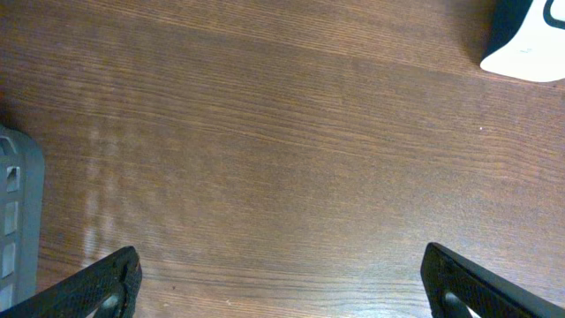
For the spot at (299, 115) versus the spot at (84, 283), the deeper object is the spot at (299, 115).
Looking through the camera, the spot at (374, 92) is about 31.1 centimeters away.
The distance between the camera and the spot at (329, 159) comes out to 31.0 centimeters.
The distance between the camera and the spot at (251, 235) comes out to 30.7 centimeters.
